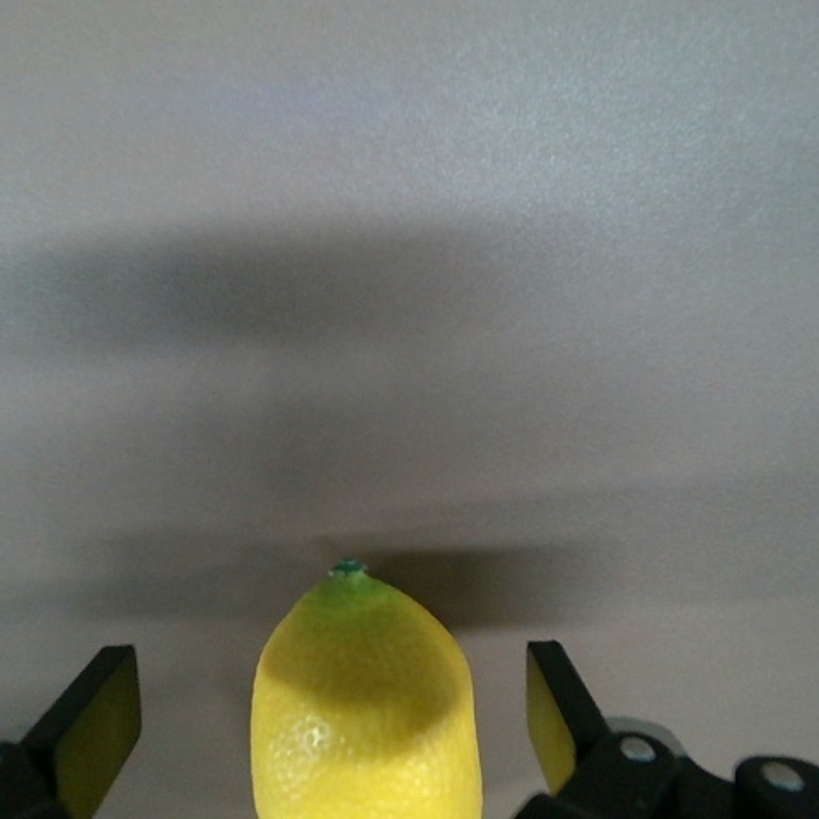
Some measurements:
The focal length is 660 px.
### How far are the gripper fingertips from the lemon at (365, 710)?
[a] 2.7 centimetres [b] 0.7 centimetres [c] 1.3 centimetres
a

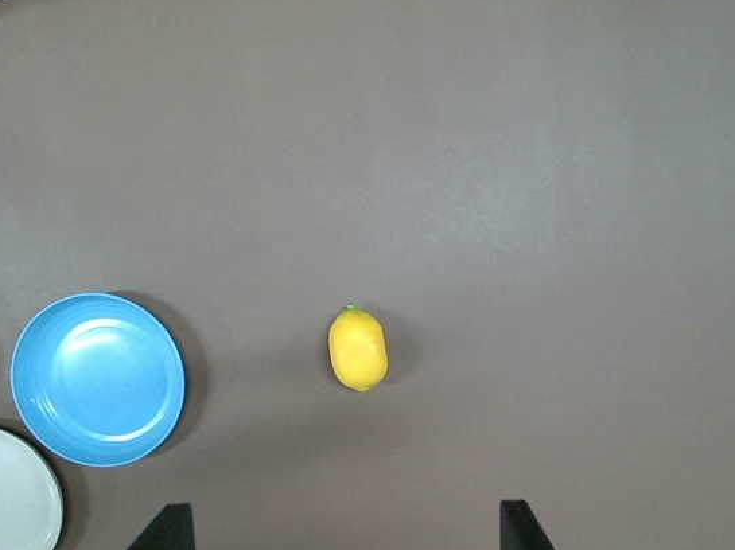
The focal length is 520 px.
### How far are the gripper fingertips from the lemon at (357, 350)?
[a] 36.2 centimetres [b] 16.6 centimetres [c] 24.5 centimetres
a

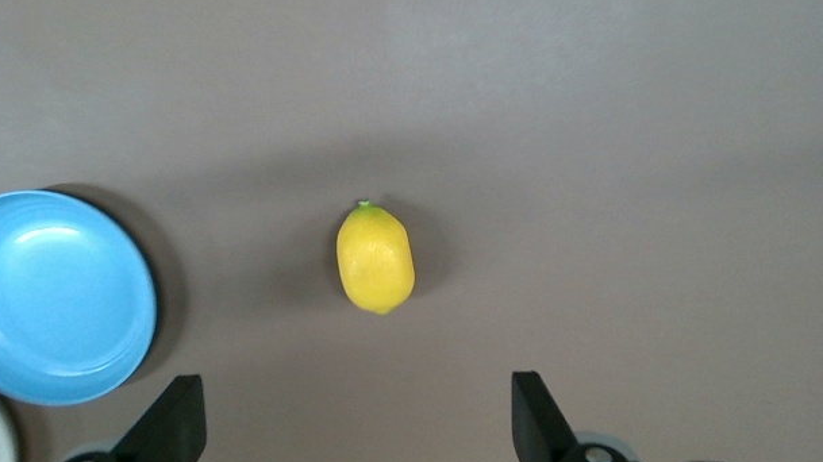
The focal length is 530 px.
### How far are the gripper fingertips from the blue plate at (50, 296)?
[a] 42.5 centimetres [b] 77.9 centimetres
a

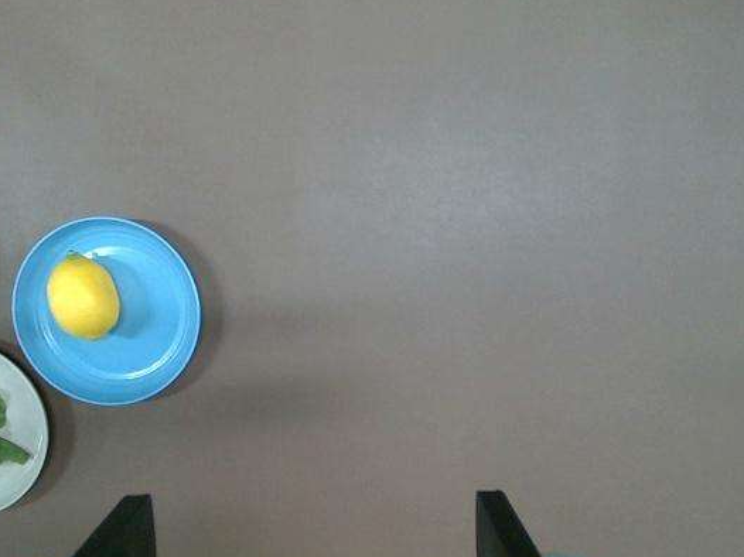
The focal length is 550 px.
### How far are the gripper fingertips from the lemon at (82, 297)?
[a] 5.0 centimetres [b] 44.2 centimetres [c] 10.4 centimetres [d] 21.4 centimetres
b

